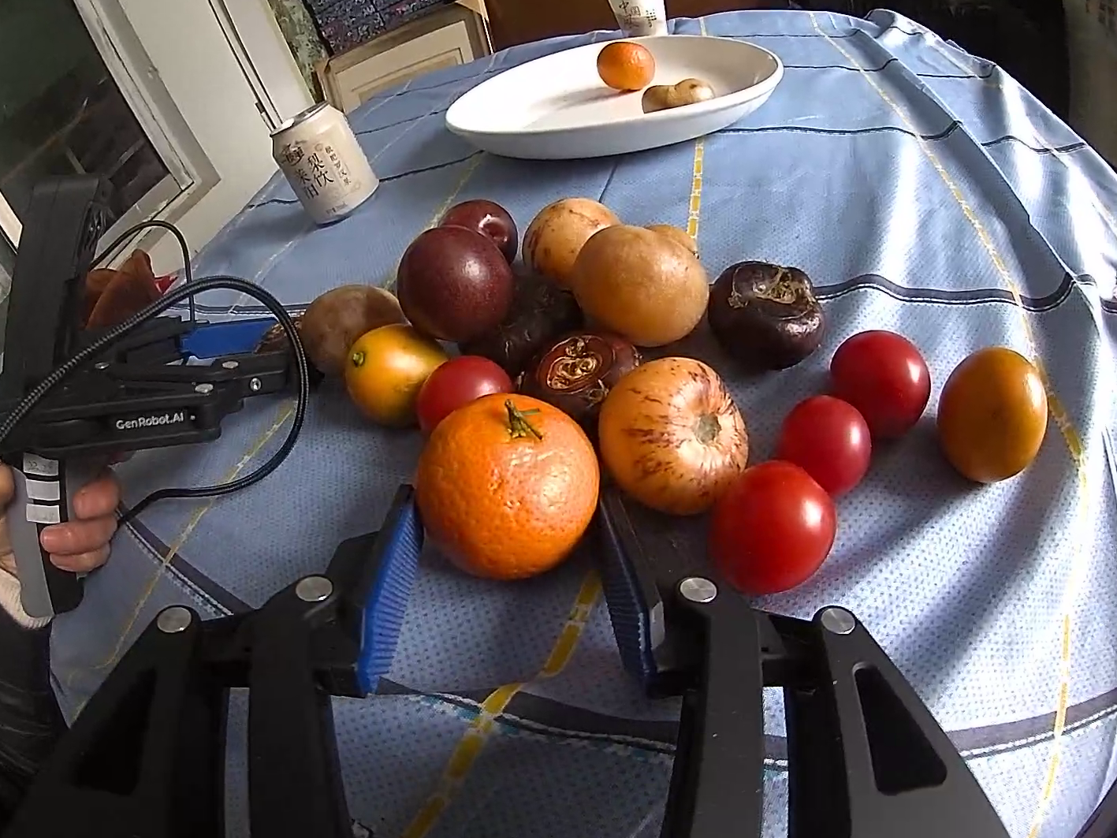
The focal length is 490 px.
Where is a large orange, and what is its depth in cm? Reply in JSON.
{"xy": [508, 486], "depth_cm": 10.2}
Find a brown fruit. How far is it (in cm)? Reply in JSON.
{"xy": [677, 94], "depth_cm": 23.0}
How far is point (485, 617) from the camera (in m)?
0.113
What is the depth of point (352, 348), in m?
0.164
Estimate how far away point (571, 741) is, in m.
0.078
